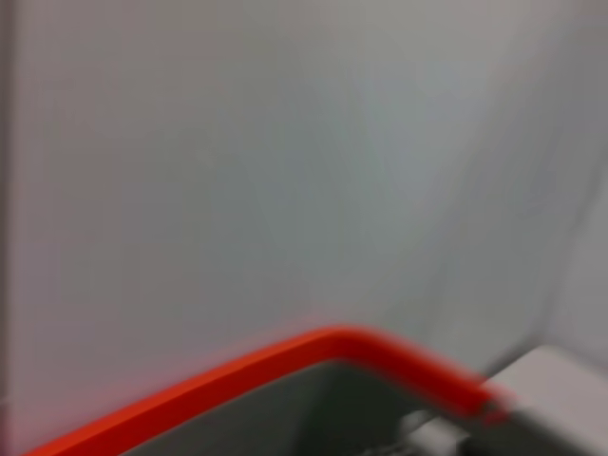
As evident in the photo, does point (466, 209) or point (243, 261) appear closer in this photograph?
point (243, 261)

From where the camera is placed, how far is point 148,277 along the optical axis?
0.955 feet

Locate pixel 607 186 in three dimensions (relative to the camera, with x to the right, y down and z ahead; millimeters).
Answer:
(425, -61, 802)

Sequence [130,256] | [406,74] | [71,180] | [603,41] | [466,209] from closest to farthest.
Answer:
[71,180]
[130,256]
[406,74]
[466,209]
[603,41]

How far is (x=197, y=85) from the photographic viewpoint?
0.869ft

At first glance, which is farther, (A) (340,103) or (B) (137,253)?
(A) (340,103)

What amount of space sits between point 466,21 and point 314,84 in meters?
0.15

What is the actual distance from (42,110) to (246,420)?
0.765ft

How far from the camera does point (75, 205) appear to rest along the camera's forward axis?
0.25 meters

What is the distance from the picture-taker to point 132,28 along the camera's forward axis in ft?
0.77

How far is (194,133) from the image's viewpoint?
0.28 metres

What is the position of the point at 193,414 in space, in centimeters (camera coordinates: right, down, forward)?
(-6.0, 10.5, 33.4)

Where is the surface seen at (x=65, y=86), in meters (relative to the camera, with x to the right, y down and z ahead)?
(-0.089, -0.055, 0.224)

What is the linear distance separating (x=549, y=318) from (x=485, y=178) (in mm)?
409

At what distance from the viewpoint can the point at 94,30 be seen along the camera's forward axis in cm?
22.4

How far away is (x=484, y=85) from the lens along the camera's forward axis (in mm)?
470

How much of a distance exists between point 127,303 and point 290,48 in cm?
15.2

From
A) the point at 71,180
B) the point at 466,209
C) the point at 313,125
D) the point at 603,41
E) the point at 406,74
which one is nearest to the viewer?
the point at 71,180

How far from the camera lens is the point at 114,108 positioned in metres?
0.24

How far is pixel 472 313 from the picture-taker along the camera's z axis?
64.1cm

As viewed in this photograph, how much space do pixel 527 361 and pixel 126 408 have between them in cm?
62.3

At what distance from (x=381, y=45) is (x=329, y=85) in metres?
0.05

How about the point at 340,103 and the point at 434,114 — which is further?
the point at 434,114
